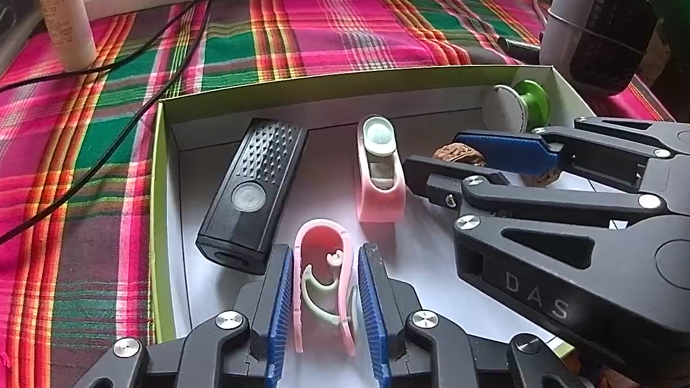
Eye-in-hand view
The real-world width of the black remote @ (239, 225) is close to 2.6 cm.
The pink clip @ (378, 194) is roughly 1.8 cm across.
